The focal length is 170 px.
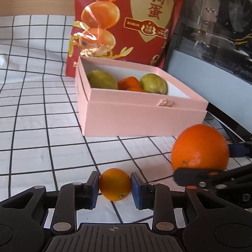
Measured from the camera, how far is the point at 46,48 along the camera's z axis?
0.406 metres

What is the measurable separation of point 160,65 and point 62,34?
0.923ft

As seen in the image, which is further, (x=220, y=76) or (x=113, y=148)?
(x=220, y=76)

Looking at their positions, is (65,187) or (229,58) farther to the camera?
(229,58)

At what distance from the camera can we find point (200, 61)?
1.243 feet

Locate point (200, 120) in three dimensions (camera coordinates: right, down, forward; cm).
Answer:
(13.0, -1.0, 28.3)

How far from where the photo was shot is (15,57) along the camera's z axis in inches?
12.98

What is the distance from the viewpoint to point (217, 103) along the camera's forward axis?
0.348 meters

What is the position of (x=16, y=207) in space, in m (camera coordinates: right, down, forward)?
(-0.053, 0.040, 0.066)

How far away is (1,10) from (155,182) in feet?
1.708

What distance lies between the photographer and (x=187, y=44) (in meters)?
0.478

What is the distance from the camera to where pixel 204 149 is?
162 mm

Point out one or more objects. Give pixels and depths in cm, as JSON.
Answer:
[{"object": "checked cloth", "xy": [8, 124], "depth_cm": 21.1}]

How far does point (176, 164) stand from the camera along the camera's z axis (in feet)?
0.585

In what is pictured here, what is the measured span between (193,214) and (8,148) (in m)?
0.203

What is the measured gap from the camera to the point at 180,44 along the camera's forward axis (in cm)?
49.8

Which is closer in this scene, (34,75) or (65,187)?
(65,187)

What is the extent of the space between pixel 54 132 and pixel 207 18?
0.431m
